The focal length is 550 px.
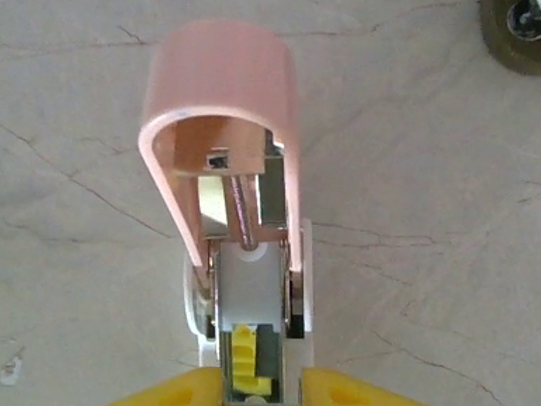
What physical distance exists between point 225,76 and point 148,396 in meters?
0.046

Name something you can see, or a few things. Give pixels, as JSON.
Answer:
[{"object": "pink stapler", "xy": [224, 118]}]

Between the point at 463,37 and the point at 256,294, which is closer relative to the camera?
the point at 256,294

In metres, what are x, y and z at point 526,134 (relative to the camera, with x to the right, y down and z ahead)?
(0.063, -0.017, 0.137)

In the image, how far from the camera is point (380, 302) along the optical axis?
138mm

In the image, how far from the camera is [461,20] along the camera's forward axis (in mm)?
138

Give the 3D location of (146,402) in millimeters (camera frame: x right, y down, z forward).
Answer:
(-17, 28, 77)

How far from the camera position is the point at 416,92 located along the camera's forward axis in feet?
0.454

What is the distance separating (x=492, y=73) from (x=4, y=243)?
0.133 meters

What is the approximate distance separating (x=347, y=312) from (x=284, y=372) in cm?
4.5

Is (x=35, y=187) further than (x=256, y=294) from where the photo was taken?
Yes

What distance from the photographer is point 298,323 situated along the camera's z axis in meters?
0.100

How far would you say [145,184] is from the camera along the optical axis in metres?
0.142

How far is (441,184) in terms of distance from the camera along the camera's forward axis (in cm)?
13.8

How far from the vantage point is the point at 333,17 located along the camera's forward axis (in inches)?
5.50

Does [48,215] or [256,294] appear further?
[48,215]

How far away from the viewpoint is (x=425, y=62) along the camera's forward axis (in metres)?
0.138
